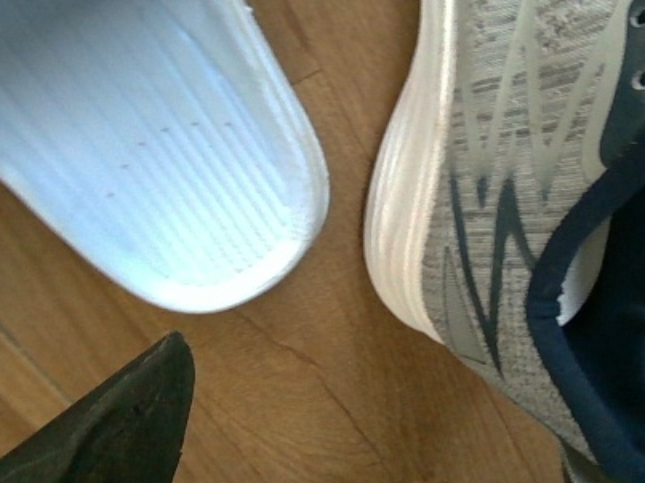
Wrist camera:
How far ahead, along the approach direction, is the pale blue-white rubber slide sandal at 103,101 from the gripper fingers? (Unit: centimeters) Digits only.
9.8

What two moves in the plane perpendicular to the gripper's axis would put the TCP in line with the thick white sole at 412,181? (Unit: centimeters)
left by 0.1 and down by 2.2

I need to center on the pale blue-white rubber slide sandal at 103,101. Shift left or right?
left

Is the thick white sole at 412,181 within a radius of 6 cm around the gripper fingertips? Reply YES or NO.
NO

